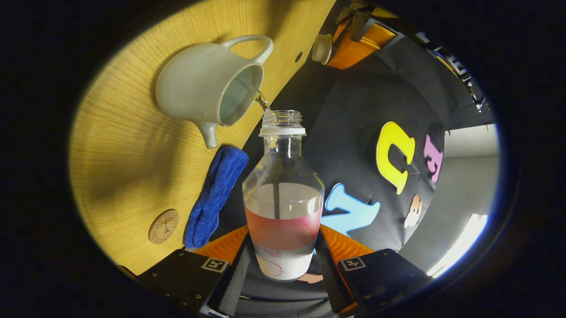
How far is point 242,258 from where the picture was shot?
75 mm

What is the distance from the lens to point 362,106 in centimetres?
49.6

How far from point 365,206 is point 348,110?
446mm

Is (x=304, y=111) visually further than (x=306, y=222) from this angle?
Yes

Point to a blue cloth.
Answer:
(214, 196)

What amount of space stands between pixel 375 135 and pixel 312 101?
30.1 centimetres

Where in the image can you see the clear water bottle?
[283, 191]

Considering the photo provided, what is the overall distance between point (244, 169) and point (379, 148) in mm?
529

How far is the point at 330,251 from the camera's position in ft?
0.249

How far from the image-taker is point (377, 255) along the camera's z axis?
0.055m

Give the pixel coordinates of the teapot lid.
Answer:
(322, 48)

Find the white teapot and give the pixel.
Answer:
[196,95]

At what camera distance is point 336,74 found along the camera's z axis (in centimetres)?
47.5

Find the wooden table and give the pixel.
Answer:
(128, 169)

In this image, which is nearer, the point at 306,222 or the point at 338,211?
the point at 306,222

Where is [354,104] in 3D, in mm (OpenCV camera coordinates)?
(291, -258, 496)

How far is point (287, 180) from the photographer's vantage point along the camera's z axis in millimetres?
80

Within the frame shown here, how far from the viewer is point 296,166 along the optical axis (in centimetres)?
8.7

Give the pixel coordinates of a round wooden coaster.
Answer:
(163, 225)

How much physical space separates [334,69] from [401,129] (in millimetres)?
450

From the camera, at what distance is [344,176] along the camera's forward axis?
1.580ft

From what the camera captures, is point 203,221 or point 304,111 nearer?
point 203,221

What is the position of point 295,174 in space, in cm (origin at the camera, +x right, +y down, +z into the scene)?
(0.7, 1.0, 8.3)
